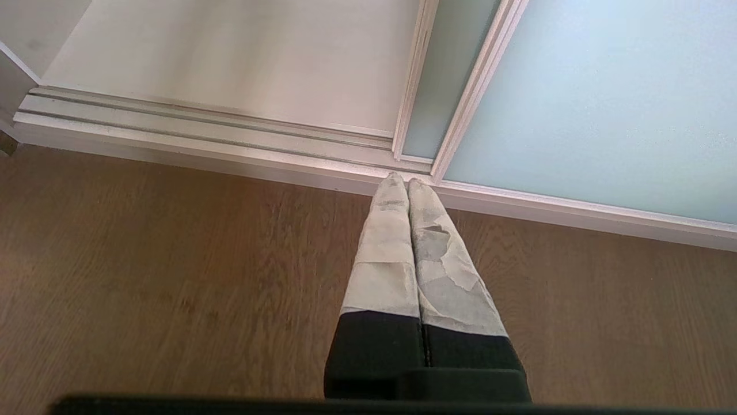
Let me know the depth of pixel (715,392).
That's 26.0 in.
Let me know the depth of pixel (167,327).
That's 24.5 in.
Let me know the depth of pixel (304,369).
That's 24.2 in.
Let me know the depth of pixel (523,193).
That's 26.9 in.
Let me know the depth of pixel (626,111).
That's 18.4 in.
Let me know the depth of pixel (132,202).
That's 27.6 in.
